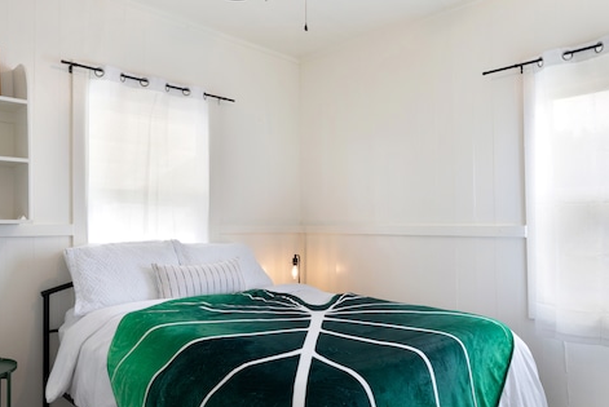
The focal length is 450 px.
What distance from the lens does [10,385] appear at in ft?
7.79

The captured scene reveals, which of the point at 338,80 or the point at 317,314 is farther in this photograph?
the point at 338,80

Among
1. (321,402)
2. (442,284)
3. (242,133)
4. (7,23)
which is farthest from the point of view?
(242,133)

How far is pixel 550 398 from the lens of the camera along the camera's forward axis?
2.70 meters

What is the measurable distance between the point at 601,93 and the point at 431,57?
4.03 feet

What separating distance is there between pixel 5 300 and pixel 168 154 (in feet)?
4.57

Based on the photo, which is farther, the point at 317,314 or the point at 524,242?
the point at 524,242

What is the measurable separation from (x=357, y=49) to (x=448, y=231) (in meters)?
1.77

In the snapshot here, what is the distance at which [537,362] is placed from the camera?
275cm

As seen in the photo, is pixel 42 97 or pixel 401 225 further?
pixel 401 225

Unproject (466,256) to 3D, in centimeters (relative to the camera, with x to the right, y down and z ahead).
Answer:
(113, 37, 312)

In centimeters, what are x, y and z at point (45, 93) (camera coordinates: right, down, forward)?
(-160, -67, 282)

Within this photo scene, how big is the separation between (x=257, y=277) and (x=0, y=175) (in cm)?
169

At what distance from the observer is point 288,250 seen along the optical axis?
421cm

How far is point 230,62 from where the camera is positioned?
12.7 ft

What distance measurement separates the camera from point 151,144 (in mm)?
3261

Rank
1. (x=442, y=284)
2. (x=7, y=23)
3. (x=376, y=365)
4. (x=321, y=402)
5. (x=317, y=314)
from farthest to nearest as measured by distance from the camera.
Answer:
(x=442, y=284) > (x=7, y=23) > (x=317, y=314) > (x=376, y=365) > (x=321, y=402)

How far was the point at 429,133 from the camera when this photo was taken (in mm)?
3377

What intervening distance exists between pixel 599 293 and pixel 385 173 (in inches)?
67.1

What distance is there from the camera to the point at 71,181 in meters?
2.90

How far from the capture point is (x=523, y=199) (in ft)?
9.37

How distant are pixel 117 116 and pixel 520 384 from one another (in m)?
2.87

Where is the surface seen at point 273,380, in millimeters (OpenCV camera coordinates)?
(-92, 528, 1317)
